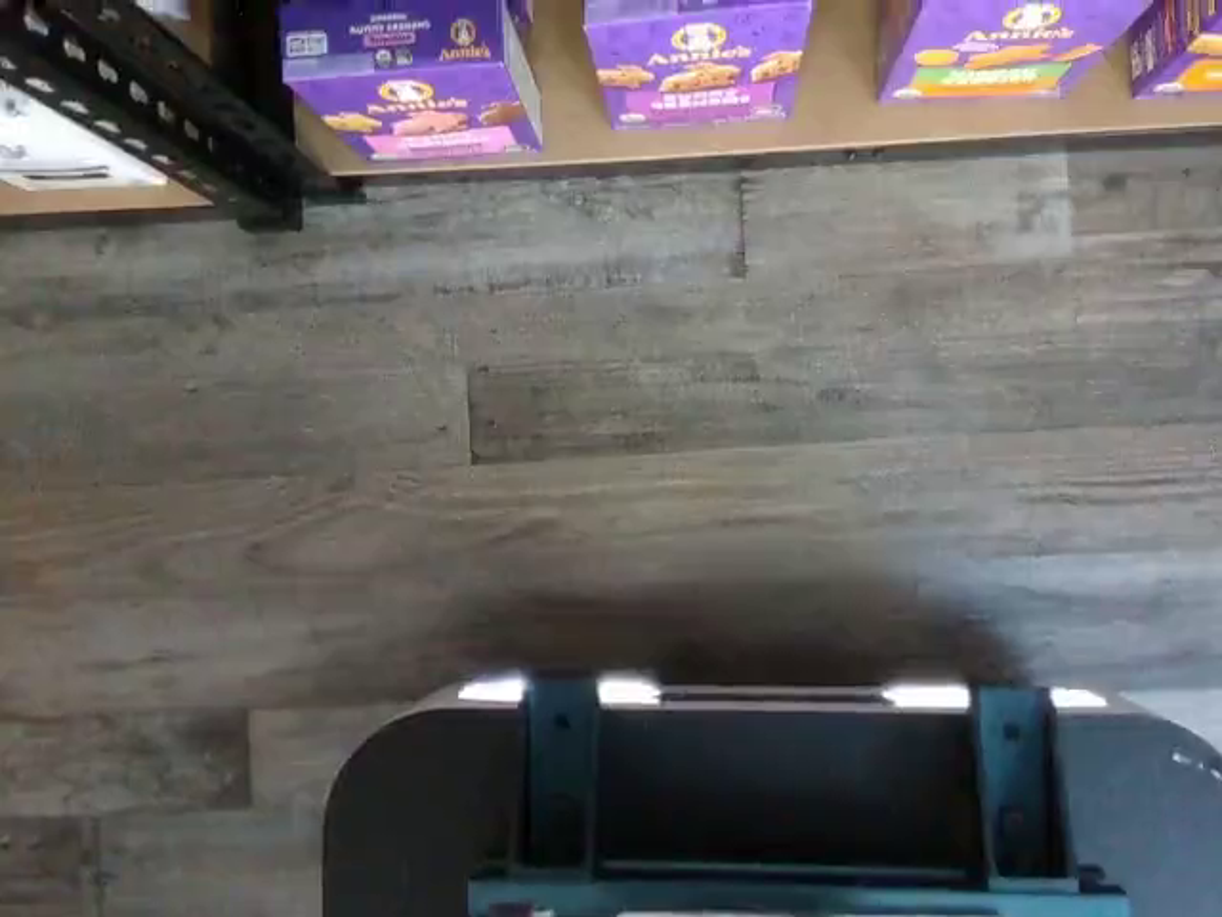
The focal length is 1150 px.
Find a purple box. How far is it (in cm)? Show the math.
Location: (676, 62)
Edges: (594, 63), (799, 63)
Span in pixels = 799 - 594 = 205 px
Physical span: about 13.9 cm
Depth = focal length * physical span / span in pixels = 1150 * 13.9 / 205 = 78.0 cm
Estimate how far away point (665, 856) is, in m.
0.622
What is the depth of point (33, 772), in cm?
99.0
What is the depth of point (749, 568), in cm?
95.0
